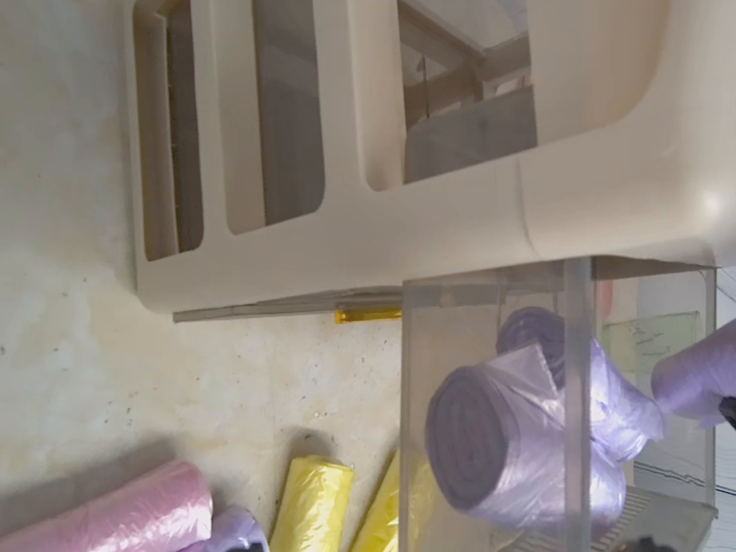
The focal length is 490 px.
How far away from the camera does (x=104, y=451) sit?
0.803ft

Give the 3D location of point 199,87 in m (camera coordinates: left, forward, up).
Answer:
(0.064, 0.205, 0.069)

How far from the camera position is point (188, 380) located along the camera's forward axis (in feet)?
0.897

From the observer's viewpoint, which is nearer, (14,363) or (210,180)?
(210,180)

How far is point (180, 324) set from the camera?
0.897 feet

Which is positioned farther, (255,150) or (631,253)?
(255,150)

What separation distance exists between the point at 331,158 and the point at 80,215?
15.4 centimetres

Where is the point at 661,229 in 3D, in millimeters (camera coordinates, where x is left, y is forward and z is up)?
(-58, 89, 9)

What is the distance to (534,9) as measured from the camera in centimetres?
11.2

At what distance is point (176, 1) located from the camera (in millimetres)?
238

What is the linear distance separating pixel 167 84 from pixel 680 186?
0.235m

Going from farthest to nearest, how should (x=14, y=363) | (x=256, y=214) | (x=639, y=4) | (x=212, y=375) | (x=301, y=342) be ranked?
(x=301, y=342)
(x=212, y=375)
(x=14, y=363)
(x=256, y=214)
(x=639, y=4)

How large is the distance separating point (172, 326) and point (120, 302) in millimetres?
27

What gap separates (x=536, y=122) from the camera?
0.112 metres

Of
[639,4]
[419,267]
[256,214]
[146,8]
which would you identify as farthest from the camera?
[146,8]

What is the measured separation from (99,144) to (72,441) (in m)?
0.129

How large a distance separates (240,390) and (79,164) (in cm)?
13.3

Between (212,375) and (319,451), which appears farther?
(319,451)

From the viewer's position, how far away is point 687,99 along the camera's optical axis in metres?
0.083

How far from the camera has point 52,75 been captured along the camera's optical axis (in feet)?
0.808

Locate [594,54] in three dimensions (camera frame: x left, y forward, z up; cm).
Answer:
(-5.0, 10.1, 4.5)

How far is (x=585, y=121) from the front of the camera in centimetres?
10.2

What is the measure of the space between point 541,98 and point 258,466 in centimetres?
25.7
